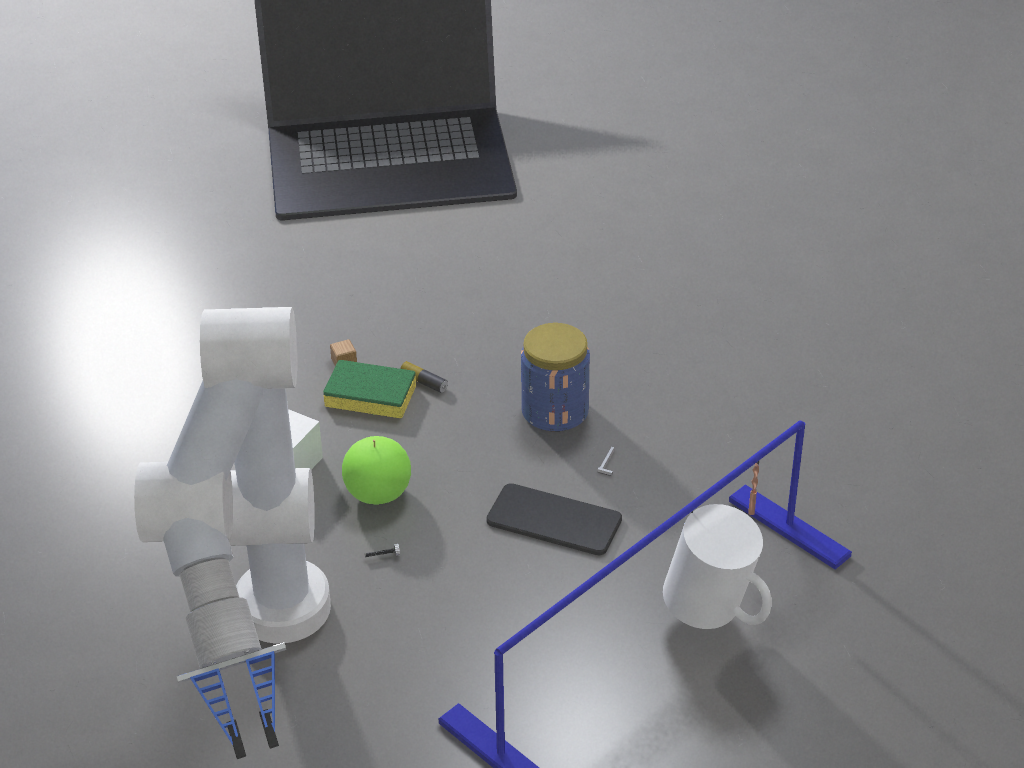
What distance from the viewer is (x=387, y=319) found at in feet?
8.33

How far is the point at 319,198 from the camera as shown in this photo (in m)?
2.73

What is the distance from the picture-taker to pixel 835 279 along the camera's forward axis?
8.509 ft

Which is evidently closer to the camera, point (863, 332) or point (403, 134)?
point (863, 332)

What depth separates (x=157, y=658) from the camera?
6.852 ft

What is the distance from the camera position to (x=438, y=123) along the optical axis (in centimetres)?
287.8

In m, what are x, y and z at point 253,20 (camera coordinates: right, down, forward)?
(-0.430, -0.605, 3.146)

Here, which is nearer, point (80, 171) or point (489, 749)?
point (489, 749)

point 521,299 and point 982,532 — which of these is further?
point 521,299

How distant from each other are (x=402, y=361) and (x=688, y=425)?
15.23 inches

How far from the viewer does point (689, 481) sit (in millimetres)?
2293

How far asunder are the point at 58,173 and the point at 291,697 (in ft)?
3.60

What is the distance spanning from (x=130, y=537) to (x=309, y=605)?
0.885ft

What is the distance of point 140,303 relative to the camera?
2.57 meters

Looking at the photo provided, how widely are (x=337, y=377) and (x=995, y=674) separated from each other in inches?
34.96

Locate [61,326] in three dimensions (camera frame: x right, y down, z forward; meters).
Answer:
(-0.604, -0.077, 2.535)

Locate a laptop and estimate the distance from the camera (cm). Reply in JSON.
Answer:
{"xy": [381, 105], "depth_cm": 288.6}

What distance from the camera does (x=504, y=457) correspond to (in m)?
2.33

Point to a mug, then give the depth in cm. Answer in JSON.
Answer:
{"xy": [715, 568], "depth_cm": 198.5}
